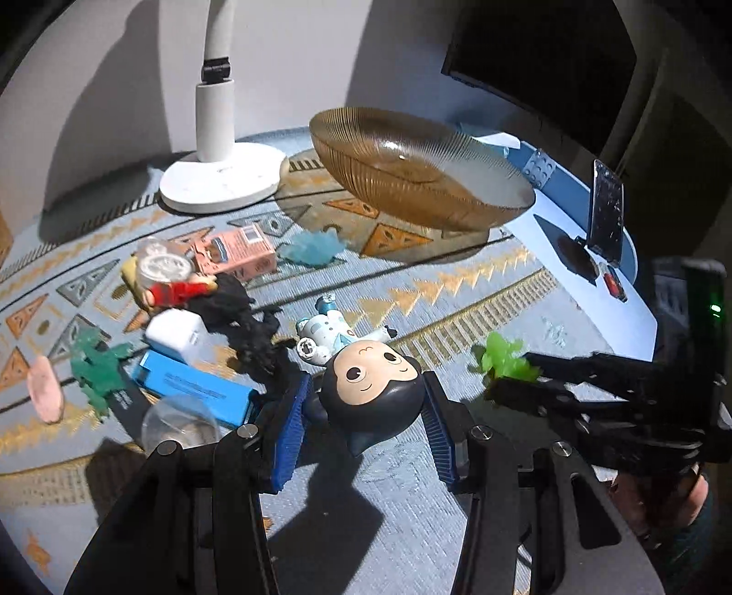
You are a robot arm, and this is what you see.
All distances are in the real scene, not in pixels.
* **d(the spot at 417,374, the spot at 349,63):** 44.0 centimeters
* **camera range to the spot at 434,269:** 24.7 centimeters
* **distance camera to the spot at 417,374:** 9.9 centimeters
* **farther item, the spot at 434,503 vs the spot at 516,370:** the spot at 516,370
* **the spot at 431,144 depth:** 38.1 centimeters
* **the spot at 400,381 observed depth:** 9.1 centimeters
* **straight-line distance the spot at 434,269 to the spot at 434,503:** 19.0 centimeters
